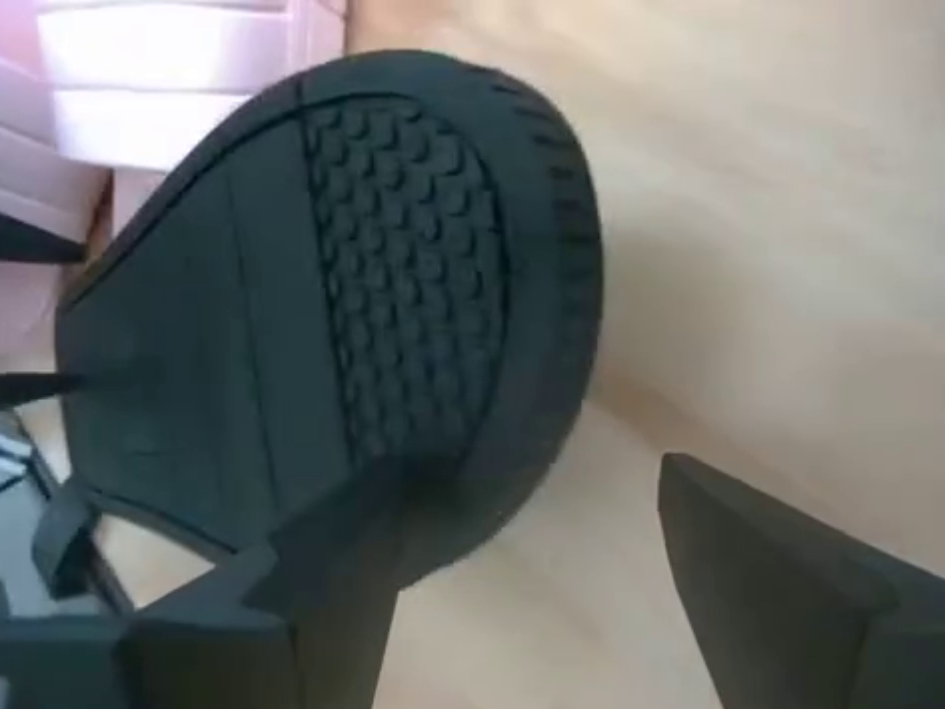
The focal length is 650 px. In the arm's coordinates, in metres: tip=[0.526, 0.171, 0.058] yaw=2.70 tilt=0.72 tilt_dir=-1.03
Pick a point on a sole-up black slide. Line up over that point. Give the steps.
Sole-up black slide: at (506, 238)
Where the gripper would land: (541, 472)
Offset right in the picture ≈ -0.002 m
Offset up in the picture ≈ 0.039 m
Picture right, in the arm's axes = (cos(yaw), sin(yaw)) = (cos(2.70), sin(2.70)) = (-0.904, 0.427)
Picture up, in the arm's axes = (-sin(yaw), cos(yaw)) = (-0.427, -0.904)
Move = offset right * picture right + offset up * picture up = -0.002 * (-0.904, 0.427) + 0.039 * (-0.427, -0.904) = (-0.015, -0.036) m
New position = tip + move = (0.526, 0.171) + (-0.015, -0.036) = (0.511, 0.135) m
Length of the move = sqrt((-0.015)^2 + (-0.036)^2) = 0.039 m
Lined up already (within 0.02 m)? 0.039 >= 0.02, so no
